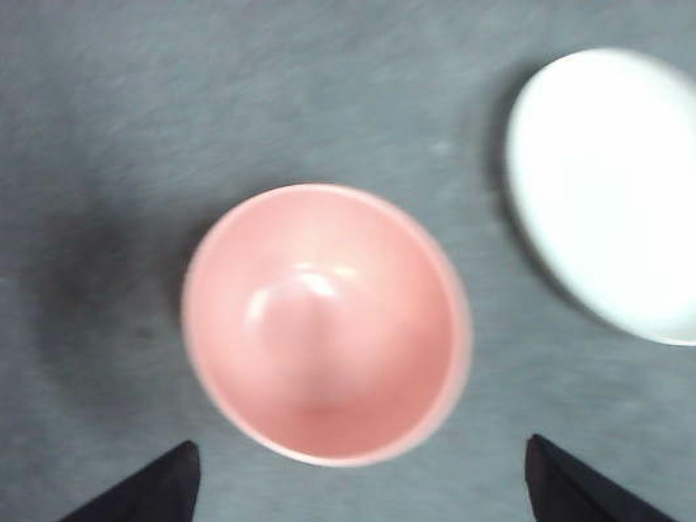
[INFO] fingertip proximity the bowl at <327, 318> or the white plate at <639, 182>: the bowl
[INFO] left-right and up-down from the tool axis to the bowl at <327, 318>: left 2.0 cm / down 3.7 cm
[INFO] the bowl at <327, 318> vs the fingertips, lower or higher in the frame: higher
